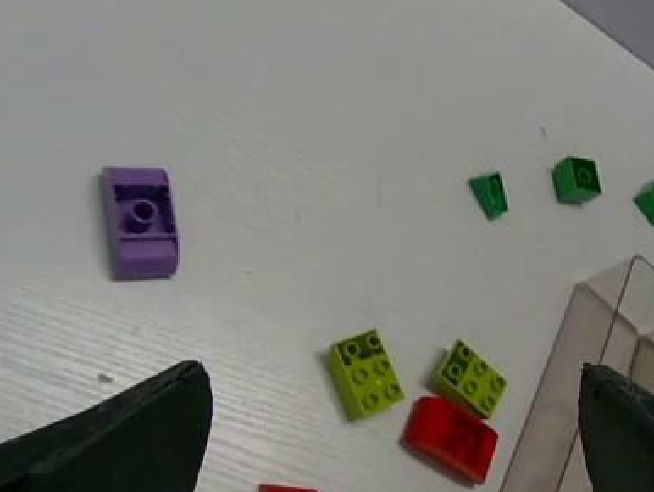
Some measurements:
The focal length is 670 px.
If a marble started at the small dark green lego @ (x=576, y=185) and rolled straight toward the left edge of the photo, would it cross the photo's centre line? yes
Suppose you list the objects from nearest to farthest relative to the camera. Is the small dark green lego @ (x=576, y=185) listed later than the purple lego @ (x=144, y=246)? yes
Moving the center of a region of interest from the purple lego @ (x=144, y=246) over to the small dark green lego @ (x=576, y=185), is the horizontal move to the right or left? right
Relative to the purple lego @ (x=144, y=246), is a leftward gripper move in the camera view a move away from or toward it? toward
